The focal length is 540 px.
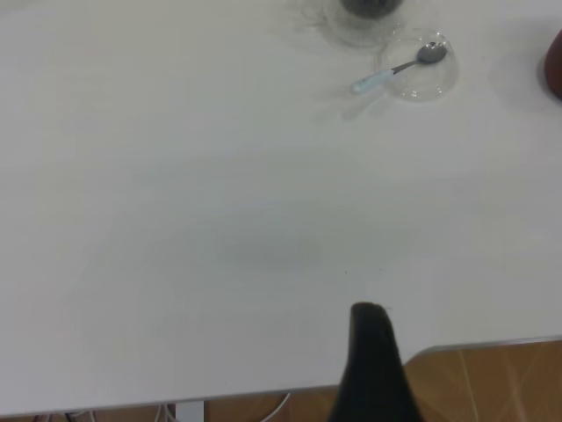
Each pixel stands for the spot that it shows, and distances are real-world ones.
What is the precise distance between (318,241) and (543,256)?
20.5cm

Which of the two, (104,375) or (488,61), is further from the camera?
(488,61)

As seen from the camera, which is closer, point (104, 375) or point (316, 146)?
point (104, 375)

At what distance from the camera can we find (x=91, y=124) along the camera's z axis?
561 millimetres

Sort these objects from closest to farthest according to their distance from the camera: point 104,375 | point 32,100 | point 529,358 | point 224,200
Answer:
point 104,375 < point 224,200 < point 32,100 < point 529,358

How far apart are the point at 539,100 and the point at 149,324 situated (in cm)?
45.1

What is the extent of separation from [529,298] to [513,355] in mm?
992

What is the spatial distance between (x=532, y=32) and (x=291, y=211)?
350mm

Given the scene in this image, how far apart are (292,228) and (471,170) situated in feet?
0.614

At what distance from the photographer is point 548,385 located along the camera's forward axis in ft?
4.352

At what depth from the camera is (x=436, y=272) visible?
0.490m

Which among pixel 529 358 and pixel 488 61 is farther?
pixel 529 358

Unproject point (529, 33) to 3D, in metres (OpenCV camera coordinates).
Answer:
(0.272, -0.205, 0.608)

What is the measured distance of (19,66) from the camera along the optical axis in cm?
59.2

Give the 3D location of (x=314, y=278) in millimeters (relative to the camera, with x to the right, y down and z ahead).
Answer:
(25, 56, 489)

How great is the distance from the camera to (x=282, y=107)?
1.867 feet

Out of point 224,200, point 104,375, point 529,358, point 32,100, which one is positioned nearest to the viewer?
point 104,375

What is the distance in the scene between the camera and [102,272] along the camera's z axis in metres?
0.493

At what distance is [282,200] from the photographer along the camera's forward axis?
20.56 inches

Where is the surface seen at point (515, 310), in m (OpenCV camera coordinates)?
(0.200, 0.082, 0.474)

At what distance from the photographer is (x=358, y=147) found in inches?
21.55

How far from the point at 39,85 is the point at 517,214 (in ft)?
1.665

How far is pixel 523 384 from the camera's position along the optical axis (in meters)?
1.330
